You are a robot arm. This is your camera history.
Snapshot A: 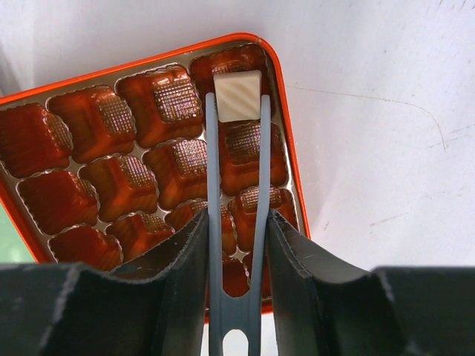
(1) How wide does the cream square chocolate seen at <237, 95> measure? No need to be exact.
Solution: 21 mm
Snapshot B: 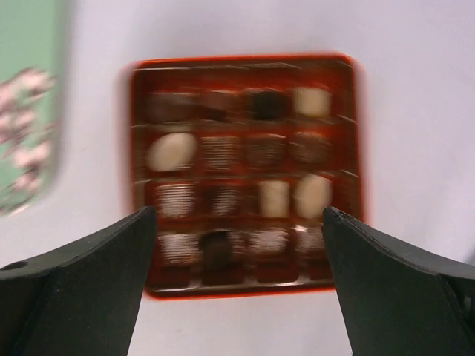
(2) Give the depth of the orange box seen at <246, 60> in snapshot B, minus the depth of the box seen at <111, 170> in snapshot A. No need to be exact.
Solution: 35 mm
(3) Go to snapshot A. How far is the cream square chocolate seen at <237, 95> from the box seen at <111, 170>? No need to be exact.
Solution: 101 mm
